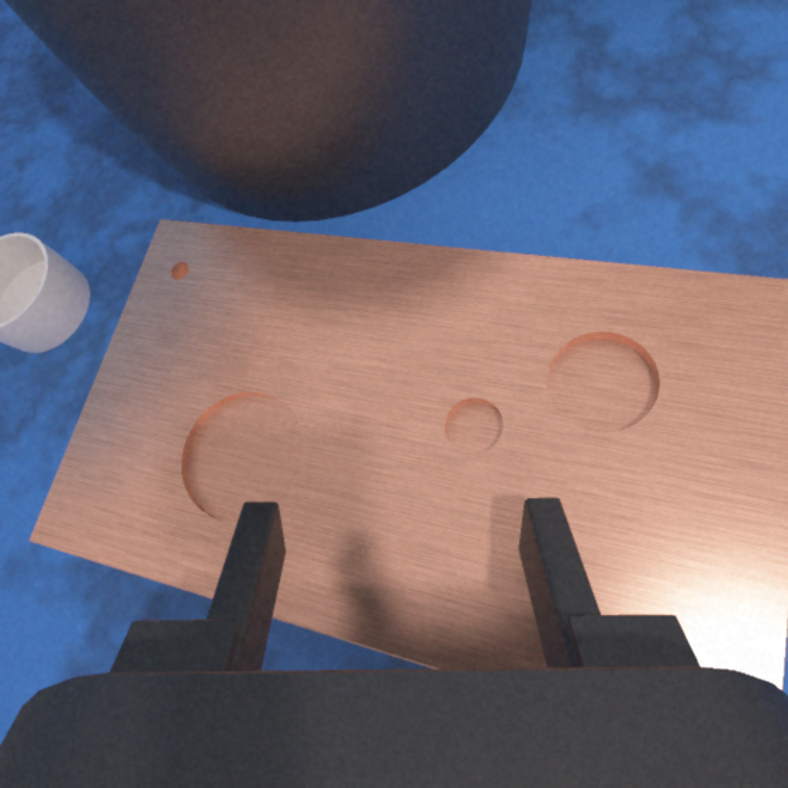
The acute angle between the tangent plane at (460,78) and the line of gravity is 5 deg.
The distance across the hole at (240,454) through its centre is 4.0 centimeters.
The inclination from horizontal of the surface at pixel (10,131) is 0 deg.
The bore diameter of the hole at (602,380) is 2.9 centimeters.
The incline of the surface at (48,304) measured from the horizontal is 89 deg.
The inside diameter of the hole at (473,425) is 1.6 centimeters.
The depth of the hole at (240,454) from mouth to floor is 0.3 centimeters.
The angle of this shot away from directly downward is 23 deg.
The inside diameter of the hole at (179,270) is 0.7 centimeters.
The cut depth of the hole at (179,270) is 0.6 centimeters.
